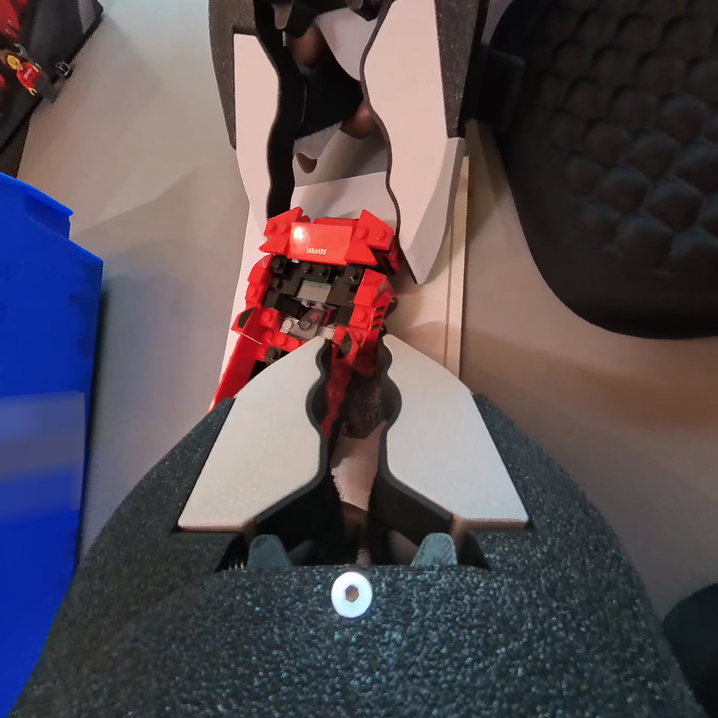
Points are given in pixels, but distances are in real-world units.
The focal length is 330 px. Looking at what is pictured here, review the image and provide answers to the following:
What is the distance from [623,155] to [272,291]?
0.488 feet

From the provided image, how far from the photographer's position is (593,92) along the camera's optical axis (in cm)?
13.6

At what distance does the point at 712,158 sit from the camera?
0.117m

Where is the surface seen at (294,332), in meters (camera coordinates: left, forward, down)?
(0.030, 0.153, -0.013)

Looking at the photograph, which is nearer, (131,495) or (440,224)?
(131,495)

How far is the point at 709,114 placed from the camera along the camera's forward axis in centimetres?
12.0

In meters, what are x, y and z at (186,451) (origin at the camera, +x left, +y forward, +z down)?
(0.041, 0.078, 0.022)

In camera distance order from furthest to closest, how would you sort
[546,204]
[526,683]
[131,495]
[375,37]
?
[546,204]
[375,37]
[131,495]
[526,683]

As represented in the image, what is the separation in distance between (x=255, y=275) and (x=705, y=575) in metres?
0.196

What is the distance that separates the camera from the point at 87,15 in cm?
33.6

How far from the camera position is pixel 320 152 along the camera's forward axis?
186mm

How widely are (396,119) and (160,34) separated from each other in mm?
339

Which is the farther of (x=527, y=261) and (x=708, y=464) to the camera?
(x=527, y=261)

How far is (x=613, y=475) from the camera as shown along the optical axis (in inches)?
4.68

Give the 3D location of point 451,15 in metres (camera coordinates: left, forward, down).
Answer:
(-0.027, 0.100, -0.101)

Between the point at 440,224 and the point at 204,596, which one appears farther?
the point at 440,224

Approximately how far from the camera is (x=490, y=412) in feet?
0.292

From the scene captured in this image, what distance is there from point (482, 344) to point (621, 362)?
4.9 cm

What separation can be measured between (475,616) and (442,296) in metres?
0.127

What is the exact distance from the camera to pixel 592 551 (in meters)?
0.059

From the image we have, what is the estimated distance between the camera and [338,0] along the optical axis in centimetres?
11.9

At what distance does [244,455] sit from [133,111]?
0.356 m

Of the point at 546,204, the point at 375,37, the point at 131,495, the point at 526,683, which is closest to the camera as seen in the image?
the point at 526,683
